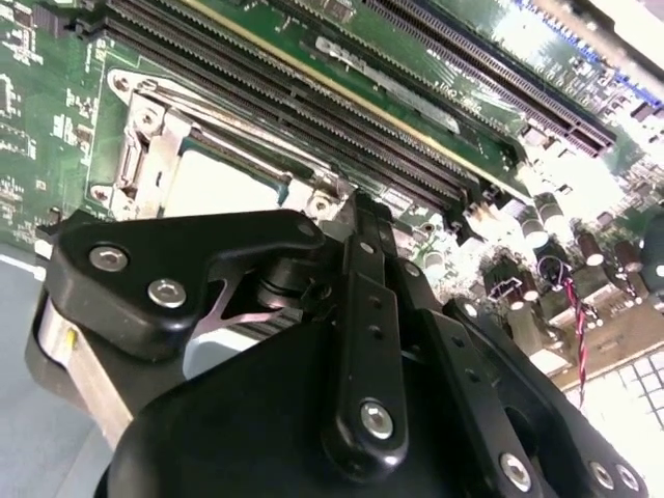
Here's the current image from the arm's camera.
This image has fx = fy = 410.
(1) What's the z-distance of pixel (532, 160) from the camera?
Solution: 14.4 cm
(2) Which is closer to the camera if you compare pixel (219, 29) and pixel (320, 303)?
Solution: pixel (320, 303)
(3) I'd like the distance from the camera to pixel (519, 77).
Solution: 11.6 cm
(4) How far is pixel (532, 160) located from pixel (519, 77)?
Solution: 3.8 cm
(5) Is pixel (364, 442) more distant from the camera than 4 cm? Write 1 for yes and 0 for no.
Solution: 1
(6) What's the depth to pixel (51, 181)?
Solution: 17.4 cm
